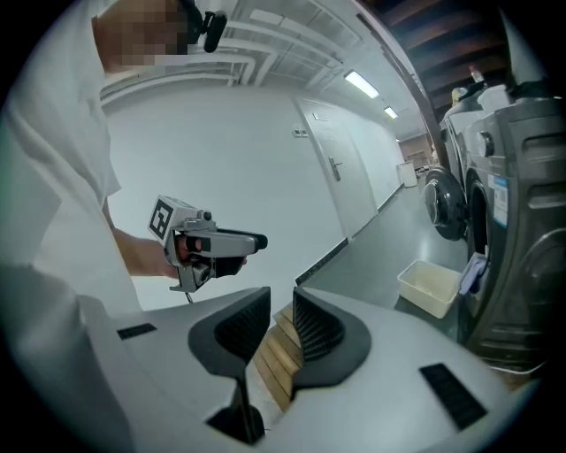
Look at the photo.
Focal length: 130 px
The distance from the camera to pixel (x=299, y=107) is 144 cm.
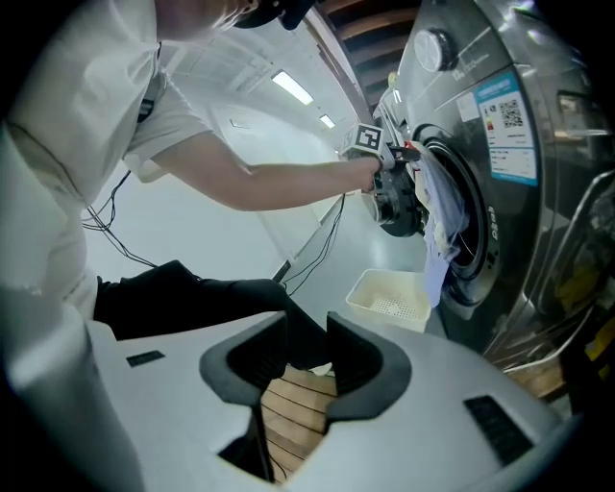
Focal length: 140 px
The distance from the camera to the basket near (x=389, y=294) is 71 cm.
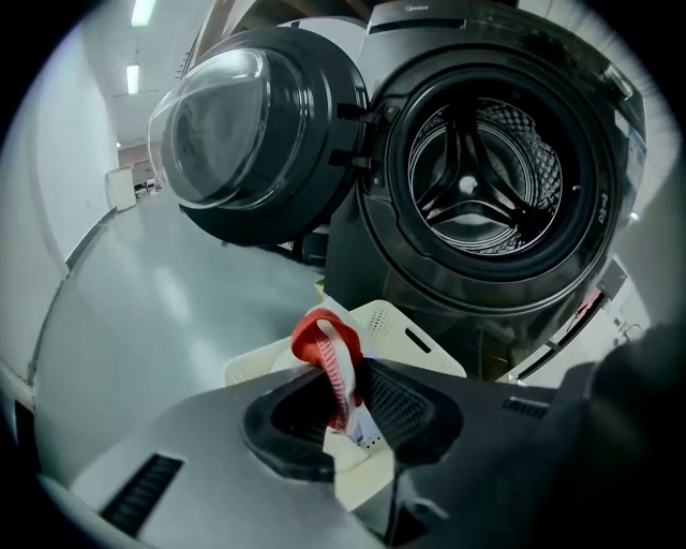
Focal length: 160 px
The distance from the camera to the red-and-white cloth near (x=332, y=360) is 9 cm.
